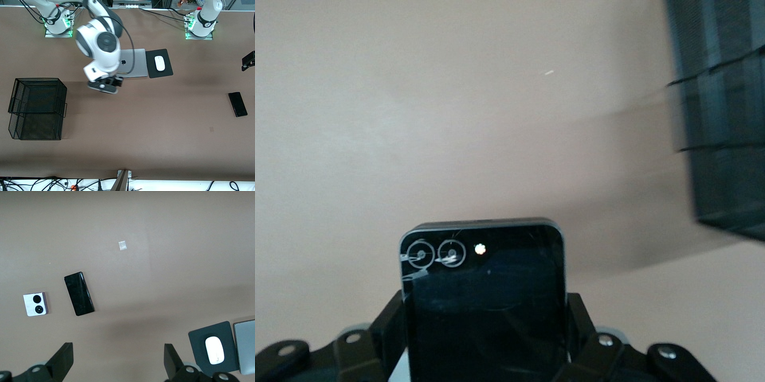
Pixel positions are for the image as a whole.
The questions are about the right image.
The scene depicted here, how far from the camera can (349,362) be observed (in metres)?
0.10

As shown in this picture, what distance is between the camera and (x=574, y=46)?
1.267ft

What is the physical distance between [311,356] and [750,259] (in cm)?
54.2

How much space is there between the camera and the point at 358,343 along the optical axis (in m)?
0.11

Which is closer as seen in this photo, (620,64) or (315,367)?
(315,367)

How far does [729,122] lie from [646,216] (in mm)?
153

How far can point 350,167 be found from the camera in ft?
1.22

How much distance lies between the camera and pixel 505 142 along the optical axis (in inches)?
15.31

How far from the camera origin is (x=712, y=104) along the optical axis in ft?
1.11

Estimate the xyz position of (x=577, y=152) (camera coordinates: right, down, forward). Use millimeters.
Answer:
(85, -52, 400)

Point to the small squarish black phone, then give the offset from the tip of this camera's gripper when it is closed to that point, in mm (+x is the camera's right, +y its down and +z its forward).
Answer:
(483, 271), offset (-1, -26, -31)

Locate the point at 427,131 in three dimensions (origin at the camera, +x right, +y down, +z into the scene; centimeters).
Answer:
(-10.4, -7.4, 37.7)

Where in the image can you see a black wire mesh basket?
(725, 119)

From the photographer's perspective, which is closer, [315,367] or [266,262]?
[315,367]

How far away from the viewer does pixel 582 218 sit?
411mm

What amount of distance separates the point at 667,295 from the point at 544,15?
41.5 centimetres

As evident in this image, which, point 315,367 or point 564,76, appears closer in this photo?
point 315,367

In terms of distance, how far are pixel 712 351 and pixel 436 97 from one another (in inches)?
21.03

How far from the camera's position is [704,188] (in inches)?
15.31
